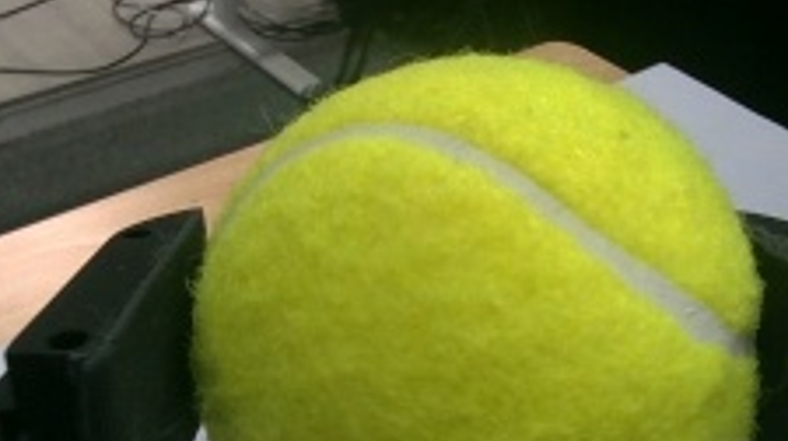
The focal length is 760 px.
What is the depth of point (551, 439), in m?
0.08
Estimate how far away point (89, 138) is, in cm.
164.2
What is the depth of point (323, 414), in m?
0.08
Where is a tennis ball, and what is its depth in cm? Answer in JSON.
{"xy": [478, 285], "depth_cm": 7.7}
